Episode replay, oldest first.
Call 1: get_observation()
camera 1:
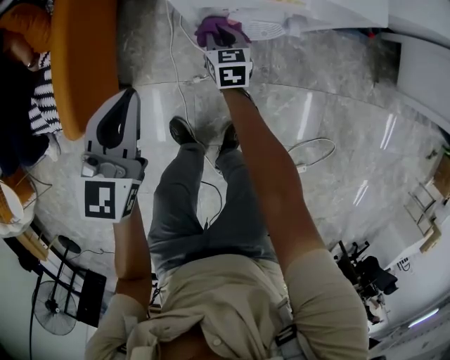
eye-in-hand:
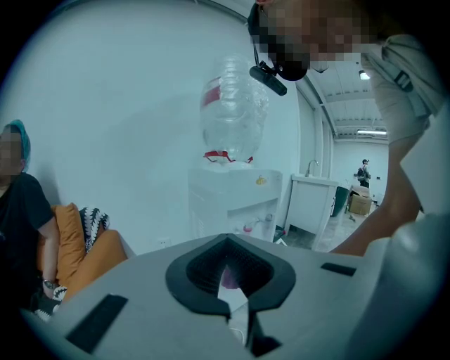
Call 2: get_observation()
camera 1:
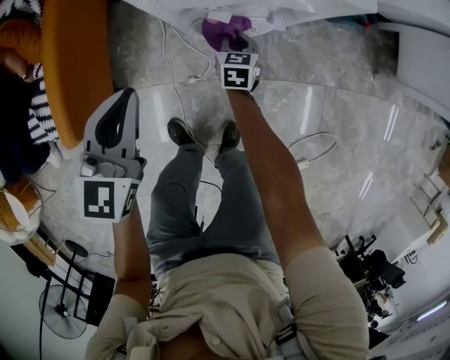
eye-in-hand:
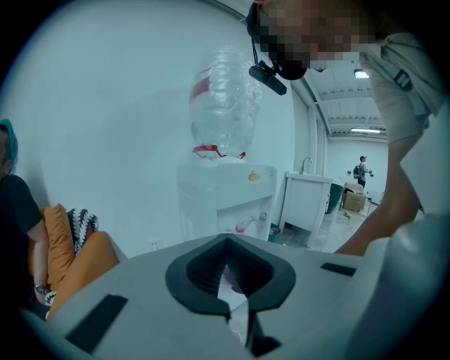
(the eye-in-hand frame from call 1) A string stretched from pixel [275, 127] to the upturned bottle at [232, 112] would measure 0.825 metres.
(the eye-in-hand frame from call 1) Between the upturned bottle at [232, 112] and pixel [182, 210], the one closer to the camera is the upturned bottle at [232, 112].
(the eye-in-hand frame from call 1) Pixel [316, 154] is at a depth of 2.303 metres.
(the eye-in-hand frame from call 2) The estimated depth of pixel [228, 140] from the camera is 0.317 metres.
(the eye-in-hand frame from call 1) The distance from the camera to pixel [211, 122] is 0.323 metres.
